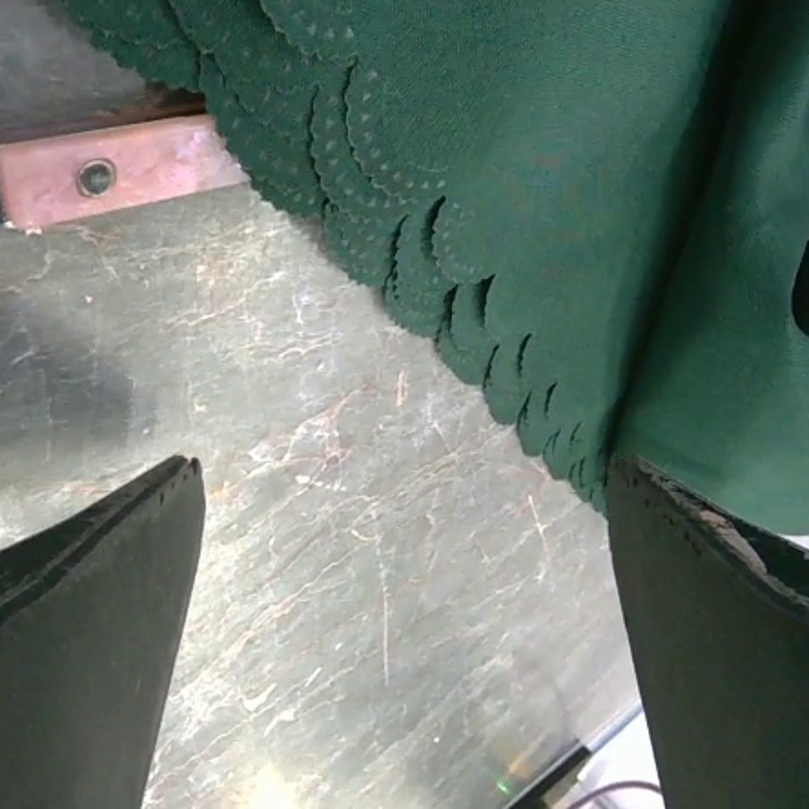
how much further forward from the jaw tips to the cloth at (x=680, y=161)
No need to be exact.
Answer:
0.09 metres
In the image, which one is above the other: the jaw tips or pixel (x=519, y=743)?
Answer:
The jaw tips
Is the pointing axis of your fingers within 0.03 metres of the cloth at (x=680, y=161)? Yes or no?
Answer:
No
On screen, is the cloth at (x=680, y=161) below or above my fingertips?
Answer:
Above
